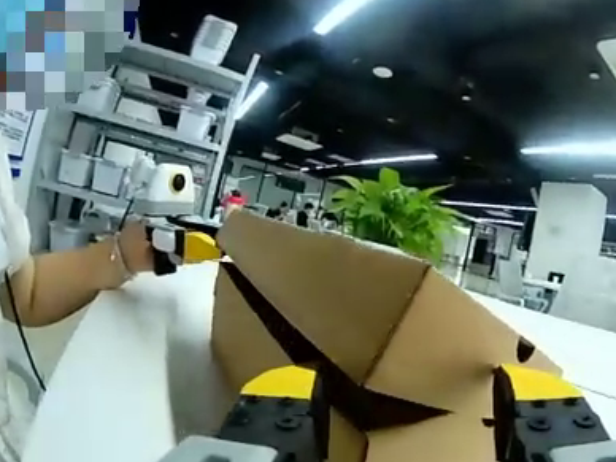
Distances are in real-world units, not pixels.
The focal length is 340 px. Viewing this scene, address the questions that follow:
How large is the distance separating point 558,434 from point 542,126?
4124 millimetres

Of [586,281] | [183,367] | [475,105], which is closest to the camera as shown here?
[183,367]

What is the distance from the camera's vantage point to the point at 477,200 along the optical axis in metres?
4.814

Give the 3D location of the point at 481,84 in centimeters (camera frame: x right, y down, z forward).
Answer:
(169.9, -151.4, 283.0)

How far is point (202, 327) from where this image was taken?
38.9 cm

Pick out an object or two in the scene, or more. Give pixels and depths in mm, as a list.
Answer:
- cardboard shoe box [372,353]: 91 mm

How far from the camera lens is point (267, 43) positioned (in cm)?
341.9

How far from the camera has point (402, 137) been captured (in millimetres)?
4886

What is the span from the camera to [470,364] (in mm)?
101

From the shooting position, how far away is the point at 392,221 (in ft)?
2.769

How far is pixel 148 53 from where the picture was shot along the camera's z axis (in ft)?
6.974

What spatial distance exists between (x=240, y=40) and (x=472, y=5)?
8.700 ft

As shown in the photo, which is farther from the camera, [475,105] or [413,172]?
[413,172]

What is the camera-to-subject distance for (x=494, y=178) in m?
4.876

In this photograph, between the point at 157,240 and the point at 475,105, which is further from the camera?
the point at 475,105

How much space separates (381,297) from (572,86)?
11.017 feet

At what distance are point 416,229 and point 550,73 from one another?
8.571ft

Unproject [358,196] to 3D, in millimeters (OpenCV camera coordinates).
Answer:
(139, -98, 923)
